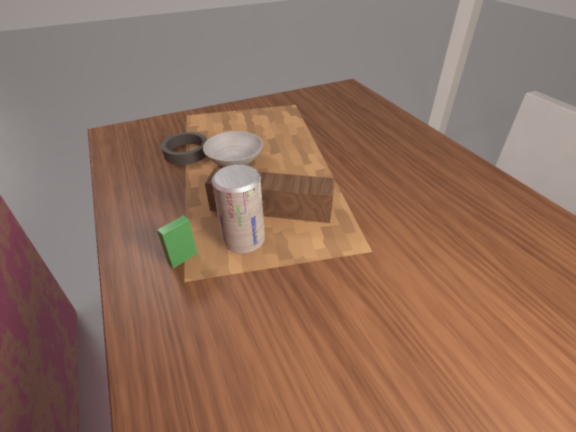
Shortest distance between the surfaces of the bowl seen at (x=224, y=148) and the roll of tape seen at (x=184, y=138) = 1.7cm
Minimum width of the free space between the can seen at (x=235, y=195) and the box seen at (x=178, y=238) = 4.1cm
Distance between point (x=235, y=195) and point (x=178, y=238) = 10.9cm
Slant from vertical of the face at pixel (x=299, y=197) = 1°
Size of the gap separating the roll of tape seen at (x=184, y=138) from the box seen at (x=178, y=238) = 24.7cm
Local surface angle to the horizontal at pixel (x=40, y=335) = 90°
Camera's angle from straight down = 49°
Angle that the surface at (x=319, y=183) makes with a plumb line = 90°
